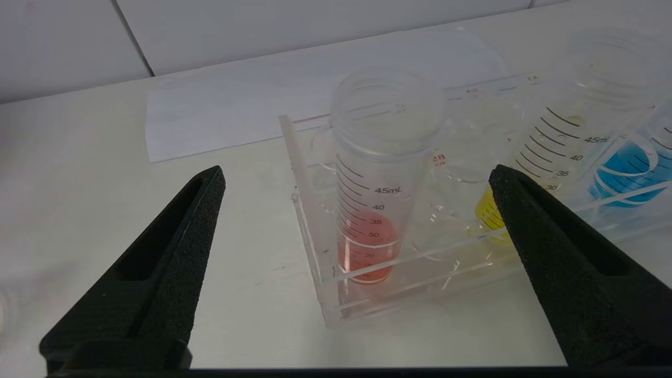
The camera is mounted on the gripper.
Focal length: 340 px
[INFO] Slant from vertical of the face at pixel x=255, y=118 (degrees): 89°
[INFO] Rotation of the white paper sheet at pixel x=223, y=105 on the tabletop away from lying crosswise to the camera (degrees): 17°
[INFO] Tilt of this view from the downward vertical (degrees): 36°
